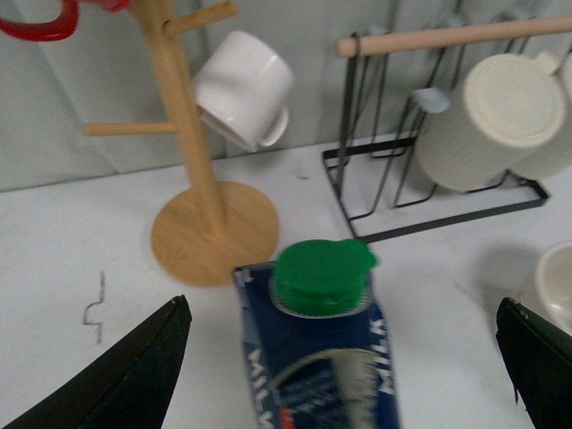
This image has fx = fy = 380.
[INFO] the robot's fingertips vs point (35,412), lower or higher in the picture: Higher.
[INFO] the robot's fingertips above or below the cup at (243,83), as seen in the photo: Below.
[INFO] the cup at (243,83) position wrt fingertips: Left 5 cm, then up 2 cm, then forward 21 cm.
